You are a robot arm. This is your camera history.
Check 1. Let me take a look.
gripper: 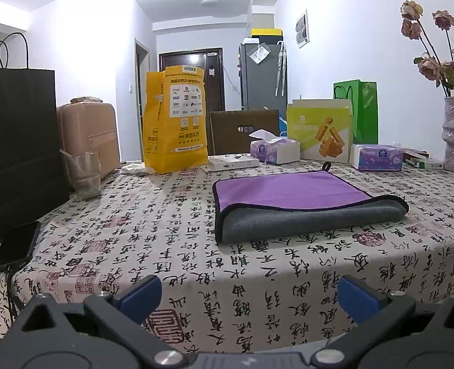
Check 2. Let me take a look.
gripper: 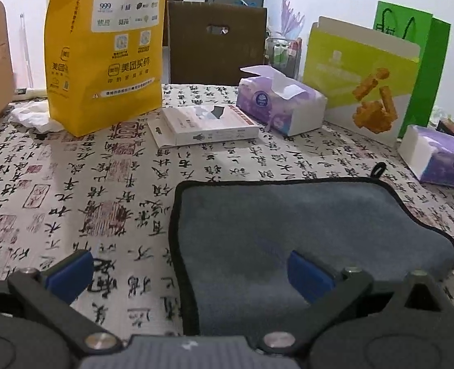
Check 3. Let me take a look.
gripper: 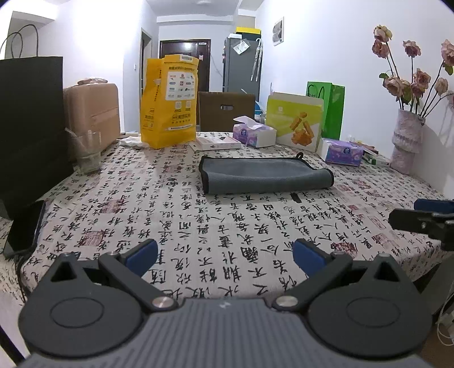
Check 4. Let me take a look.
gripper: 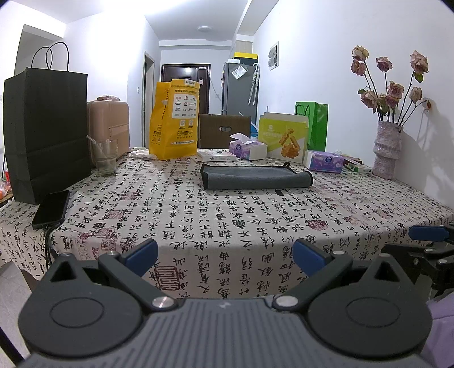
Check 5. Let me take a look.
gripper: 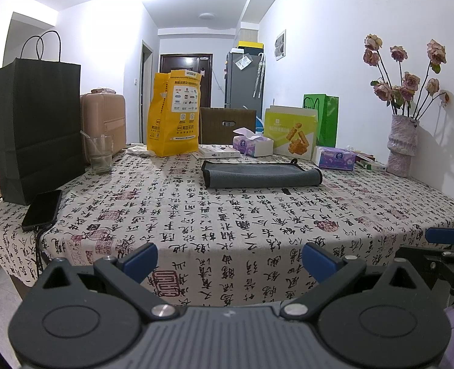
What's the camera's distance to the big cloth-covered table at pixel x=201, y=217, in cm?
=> 38 cm
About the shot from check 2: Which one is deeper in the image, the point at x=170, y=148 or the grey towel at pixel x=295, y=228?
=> The point at x=170, y=148
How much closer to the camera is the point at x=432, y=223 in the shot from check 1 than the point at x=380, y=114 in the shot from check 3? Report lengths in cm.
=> 48 cm
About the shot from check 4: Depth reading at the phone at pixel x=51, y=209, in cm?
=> 33 cm
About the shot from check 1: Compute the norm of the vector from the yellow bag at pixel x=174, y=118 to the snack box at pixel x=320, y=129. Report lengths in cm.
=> 44 cm
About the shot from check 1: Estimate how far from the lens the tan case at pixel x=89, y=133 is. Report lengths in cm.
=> 68 cm
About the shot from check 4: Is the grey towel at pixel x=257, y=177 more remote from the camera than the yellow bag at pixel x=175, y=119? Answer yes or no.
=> No
